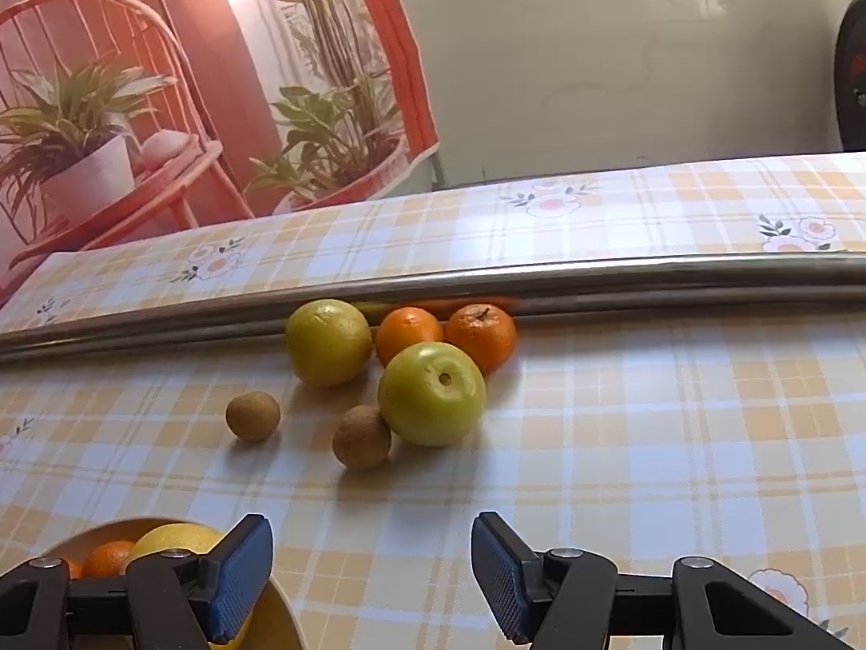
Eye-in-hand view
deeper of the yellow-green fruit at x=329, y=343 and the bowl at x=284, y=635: the yellow-green fruit
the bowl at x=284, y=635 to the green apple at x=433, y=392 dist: 116 mm
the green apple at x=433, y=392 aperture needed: 47 mm
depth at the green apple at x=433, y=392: 253 mm
